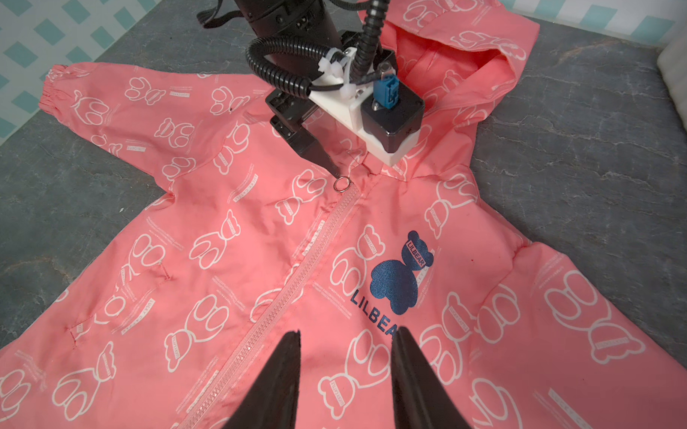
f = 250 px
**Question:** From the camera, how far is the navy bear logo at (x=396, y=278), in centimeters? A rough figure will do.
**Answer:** Its depth is about 24 cm.

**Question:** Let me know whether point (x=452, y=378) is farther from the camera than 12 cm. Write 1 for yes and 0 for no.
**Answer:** 1

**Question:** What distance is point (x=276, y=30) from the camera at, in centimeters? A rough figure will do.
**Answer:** Depth: 18 cm.

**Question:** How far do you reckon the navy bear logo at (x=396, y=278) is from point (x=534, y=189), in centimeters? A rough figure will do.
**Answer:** Around 17 cm, point to point.

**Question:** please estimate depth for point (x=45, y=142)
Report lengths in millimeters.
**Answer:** Looks like 404 mm.

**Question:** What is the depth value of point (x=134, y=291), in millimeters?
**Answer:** I'd estimate 271 mm.

